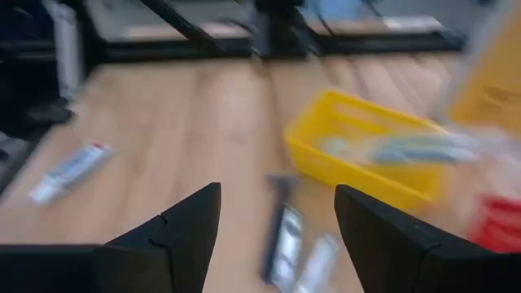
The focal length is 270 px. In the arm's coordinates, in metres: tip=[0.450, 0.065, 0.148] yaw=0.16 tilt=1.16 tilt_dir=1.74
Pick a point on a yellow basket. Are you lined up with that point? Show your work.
Yellow basket: pixel (343, 116)
Going straight down, the gripper lands: below the picture
Error right in the picture ~ 0.096 m
Error up in the picture ~ 0.214 m
Picture right, in the arm's axes = (cos(yaw), sin(yaw)) = (cos(0.16), sin(0.16)) = (0.987, 0.159)
Picture up, in the arm's axes = (-sin(yaw), cos(yaw)) = (-0.159, 0.987)
Move = error right * picture right + error up * picture up = 0.096 * (0.987, 0.159) + 0.214 * (-0.159, 0.987) = (0.061, 0.226) m
Goal = tip + move = (0.450, 0.065) + (0.061, 0.226) = (0.511, 0.291) m
Length of the move = sqrt(0.061**2 + 0.226**2) = 0.234 m
Lined up (within 0.02 m)? 0.234 >= 0.02, so no
